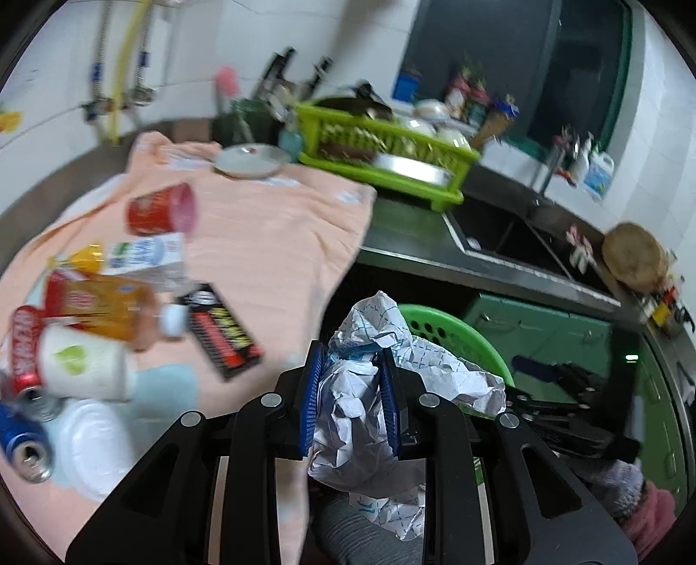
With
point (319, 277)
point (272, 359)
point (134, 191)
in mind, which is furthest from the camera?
point (134, 191)

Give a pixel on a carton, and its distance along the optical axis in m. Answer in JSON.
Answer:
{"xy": [145, 254], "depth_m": 0.238}

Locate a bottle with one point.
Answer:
(113, 308)

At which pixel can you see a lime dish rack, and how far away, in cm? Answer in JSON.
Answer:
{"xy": [387, 147], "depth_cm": 51.9}

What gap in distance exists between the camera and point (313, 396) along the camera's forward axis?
8.8 cm

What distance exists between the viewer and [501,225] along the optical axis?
869 mm

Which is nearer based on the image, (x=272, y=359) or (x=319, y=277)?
(x=272, y=359)

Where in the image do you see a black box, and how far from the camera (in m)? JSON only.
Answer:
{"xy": [222, 330], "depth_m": 0.224}

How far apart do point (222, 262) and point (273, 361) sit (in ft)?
0.52

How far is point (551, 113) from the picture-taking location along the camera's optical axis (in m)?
0.69

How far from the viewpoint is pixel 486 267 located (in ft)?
1.58

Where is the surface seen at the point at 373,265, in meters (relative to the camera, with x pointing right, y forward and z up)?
(0.039, 0.466, 0.027)

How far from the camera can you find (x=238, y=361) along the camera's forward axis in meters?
0.21

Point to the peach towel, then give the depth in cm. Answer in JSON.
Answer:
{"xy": [269, 234], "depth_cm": 38.0}

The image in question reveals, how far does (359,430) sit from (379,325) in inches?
1.99

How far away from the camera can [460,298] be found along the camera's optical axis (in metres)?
0.51

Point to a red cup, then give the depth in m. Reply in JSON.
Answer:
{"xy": [163, 211], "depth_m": 0.282}

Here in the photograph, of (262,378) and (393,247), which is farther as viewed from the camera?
(393,247)

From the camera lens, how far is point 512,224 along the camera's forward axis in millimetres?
863

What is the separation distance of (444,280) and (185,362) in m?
0.42

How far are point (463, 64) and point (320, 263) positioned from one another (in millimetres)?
865

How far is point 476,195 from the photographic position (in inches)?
33.42

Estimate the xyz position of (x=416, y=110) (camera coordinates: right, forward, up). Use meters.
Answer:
(0.181, 0.617, 0.473)
